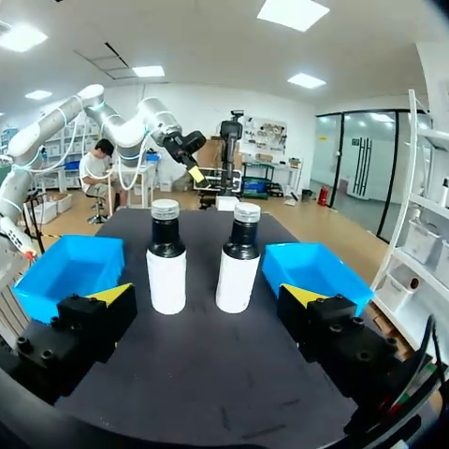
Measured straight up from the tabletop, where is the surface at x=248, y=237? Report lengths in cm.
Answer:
Relative to the tabletop, the height of the surface at x=248, y=237 is 16 cm.
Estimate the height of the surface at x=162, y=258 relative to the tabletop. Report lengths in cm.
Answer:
The surface at x=162, y=258 is 12 cm above the tabletop.
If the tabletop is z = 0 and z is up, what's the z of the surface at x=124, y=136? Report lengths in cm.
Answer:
Relative to the tabletop, the height of the surface at x=124, y=136 is 30 cm.
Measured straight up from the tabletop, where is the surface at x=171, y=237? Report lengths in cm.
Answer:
The surface at x=171, y=237 is 15 cm above the tabletop.
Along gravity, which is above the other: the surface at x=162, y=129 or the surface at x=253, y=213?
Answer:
Of the surface at x=162, y=129 and the surface at x=253, y=213, the surface at x=162, y=129 is higher.
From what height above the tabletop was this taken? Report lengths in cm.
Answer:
The camera is 28 cm above the tabletop.
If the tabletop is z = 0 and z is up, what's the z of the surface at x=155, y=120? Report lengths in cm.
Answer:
The surface at x=155, y=120 is 36 cm above the tabletop.
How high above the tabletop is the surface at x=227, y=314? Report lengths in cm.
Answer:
Measured up from the tabletop, the surface at x=227, y=314 is at 0 cm.
